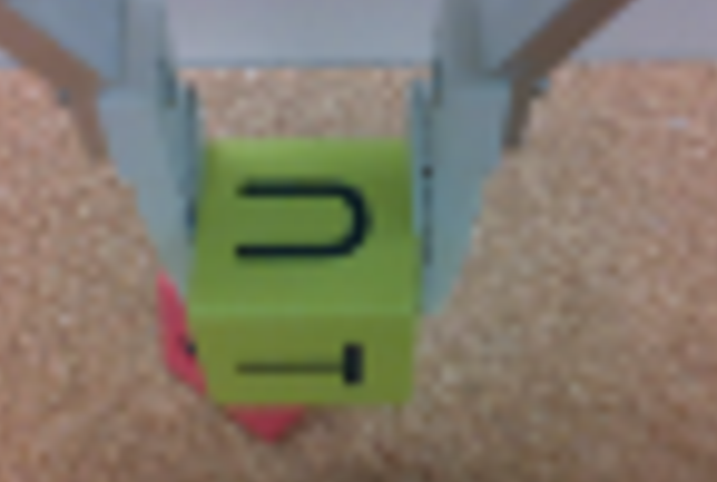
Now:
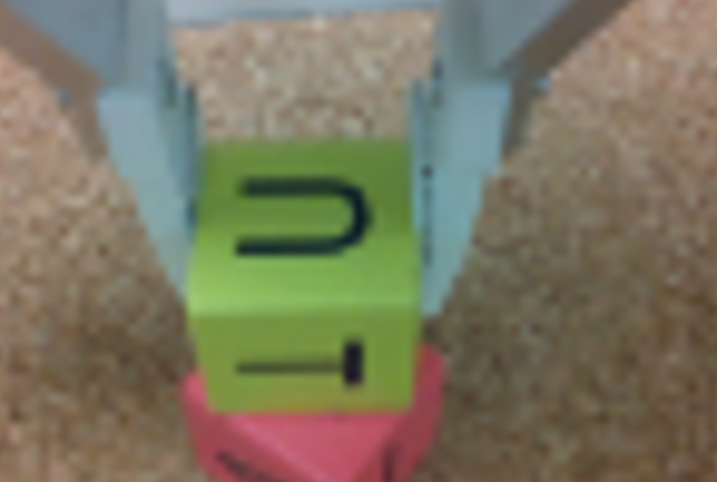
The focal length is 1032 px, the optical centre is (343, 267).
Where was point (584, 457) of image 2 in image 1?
[465, 378]
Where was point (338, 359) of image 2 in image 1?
moved
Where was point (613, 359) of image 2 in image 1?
[497, 314]
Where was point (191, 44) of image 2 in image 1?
[192, 81]
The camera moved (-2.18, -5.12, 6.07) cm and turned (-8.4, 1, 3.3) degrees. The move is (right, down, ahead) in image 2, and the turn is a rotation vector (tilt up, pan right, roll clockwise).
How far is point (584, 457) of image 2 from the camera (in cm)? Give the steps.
Match in image 1: (465, 378)
Lens distortion: small
With the camera's turn undone = (465, 378) rotated by (8.4, -1, -3.3) degrees = (448, 220)
Shift in y = 220 − 457 = -237 px
Pixels from centre = 220 − 267 = -47 px
Depth = (focal length × move down − pixels from centre × move ahead) ÷ shift = (1032 × (-5.12) − (-47) × 6.07) ÷ (-237) = (-5283.84 − (-285.29)) ÷ (-237) = -4998.55 ÷ (-237) = 21.1 cm
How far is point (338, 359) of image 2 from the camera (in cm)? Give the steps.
Match in image 1: it moved, so can't triangulate
Estimated depth ≈ 17.3 cm
